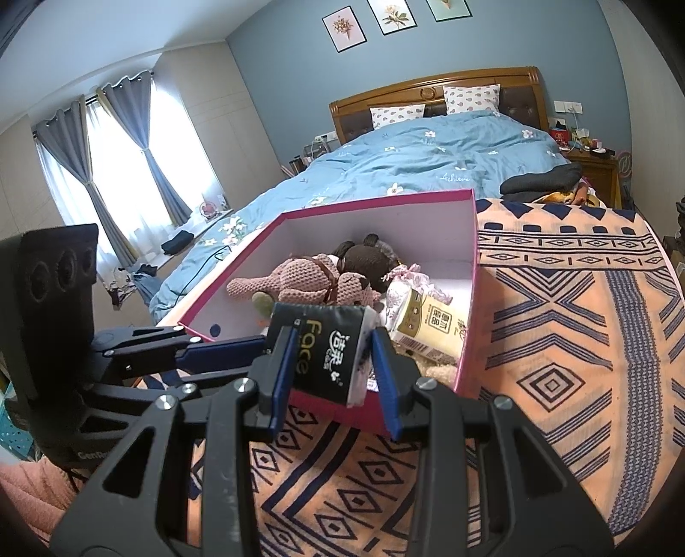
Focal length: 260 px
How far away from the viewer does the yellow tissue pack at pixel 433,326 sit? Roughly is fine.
21 centimetres, roughly.
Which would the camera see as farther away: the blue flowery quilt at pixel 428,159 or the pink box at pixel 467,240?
Probably the blue flowery quilt.
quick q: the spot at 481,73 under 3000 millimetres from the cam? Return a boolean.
True
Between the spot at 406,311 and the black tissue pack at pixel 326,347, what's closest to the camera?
The nearer one is the black tissue pack at pixel 326,347.
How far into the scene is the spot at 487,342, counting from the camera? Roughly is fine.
The spot at 487,342 sits about 22 centimetres away.
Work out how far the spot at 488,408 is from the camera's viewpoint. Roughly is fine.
The camera is 6 centimetres from the spot at 488,408.
